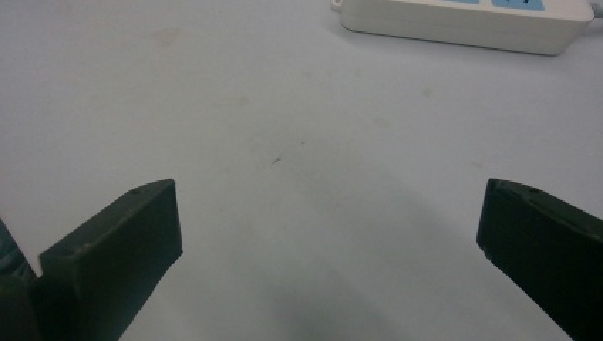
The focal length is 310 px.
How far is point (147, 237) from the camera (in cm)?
7.4
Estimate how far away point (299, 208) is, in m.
0.162
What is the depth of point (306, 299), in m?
0.140
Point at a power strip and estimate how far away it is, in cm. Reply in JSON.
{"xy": [535, 26], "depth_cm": 20.8}
